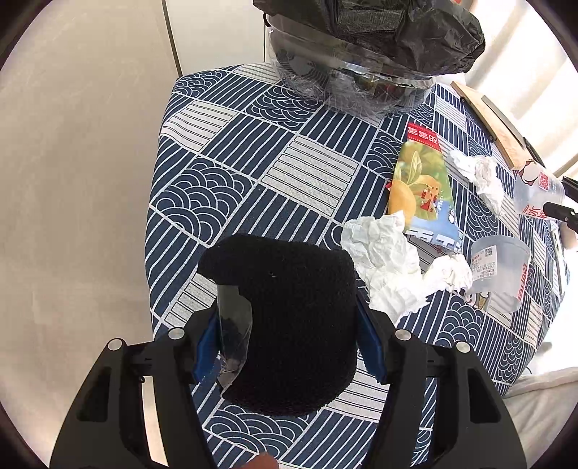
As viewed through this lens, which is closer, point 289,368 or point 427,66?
point 289,368

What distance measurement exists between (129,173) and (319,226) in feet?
1.66

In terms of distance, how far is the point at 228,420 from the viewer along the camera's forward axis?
130mm

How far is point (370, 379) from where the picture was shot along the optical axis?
150mm

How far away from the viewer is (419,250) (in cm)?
18.9

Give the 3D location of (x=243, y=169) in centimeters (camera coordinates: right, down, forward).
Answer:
(-4.3, -6.2, 20.3)

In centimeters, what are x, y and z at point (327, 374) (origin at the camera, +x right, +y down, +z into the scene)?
(1.7, 6.0, 8.1)

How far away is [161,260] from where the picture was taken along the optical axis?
165 mm

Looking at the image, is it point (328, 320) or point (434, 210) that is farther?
point (434, 210)

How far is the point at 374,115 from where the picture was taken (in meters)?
0.23

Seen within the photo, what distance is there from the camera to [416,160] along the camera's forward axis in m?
0.17

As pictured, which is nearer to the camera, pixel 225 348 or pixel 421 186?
pixel 225 348

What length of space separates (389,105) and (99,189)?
1.615 feet

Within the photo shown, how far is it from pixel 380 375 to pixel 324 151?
20.5cm

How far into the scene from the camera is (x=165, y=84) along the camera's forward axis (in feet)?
2.31

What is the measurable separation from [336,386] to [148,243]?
0.18m

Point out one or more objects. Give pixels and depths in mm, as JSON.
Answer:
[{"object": "black sleeved cup", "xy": [289, 318], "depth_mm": 82}]

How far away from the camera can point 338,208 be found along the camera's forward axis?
0.20 meters
